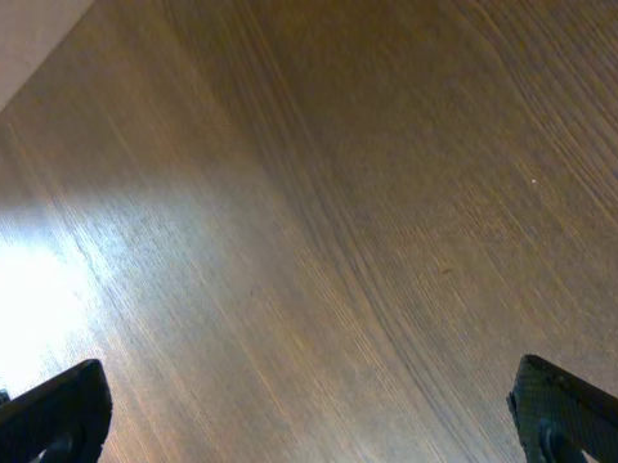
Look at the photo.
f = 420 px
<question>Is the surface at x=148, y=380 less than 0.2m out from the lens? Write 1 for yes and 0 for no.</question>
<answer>0</answer>
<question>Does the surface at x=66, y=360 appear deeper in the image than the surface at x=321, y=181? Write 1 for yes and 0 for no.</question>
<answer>1</answer>
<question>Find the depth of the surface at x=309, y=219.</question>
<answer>0.323m</answer>
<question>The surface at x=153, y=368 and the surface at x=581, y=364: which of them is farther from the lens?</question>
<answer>the surface at x=153, y=368</answer>
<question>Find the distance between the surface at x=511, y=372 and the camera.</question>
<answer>0.280m</answer>
